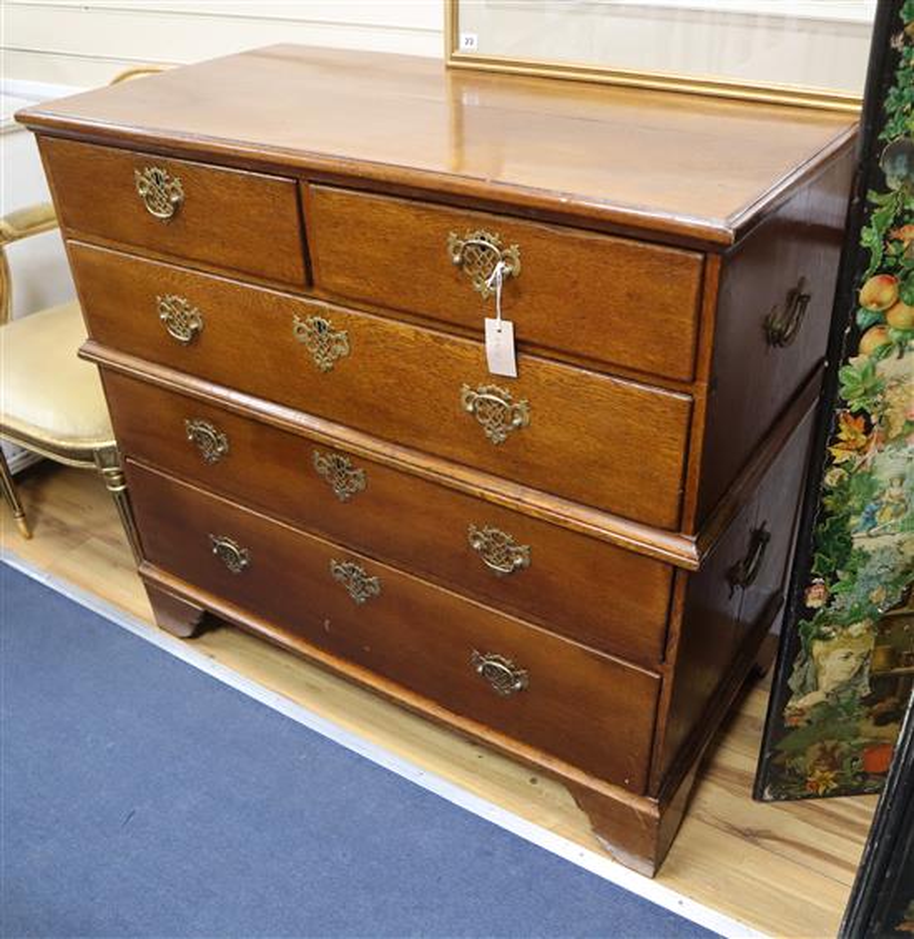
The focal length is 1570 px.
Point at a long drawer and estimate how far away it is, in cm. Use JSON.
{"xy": [399, 384], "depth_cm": 208.9}
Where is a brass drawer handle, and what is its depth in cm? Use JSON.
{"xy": [496, 411], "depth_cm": 201.0}
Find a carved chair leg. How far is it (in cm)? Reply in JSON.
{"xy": [118, 494], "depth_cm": 268.2}
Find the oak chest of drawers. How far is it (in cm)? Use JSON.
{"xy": [399, 412], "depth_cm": 211.8}
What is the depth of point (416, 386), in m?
2.072
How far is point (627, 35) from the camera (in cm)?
222.5
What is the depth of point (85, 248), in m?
2.334
